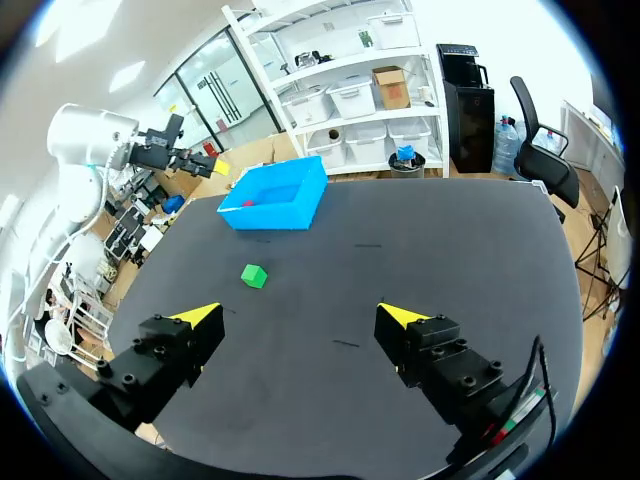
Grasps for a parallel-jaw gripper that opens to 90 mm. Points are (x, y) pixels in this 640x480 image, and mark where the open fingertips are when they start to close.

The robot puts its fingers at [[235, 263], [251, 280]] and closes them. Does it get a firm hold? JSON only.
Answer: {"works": false, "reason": "finger_hits_object"}

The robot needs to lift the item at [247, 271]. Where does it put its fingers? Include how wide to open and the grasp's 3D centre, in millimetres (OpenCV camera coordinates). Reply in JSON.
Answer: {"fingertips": [[249, 294], [264, 264]], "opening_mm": 64, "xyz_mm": [-91, 83, 369]}

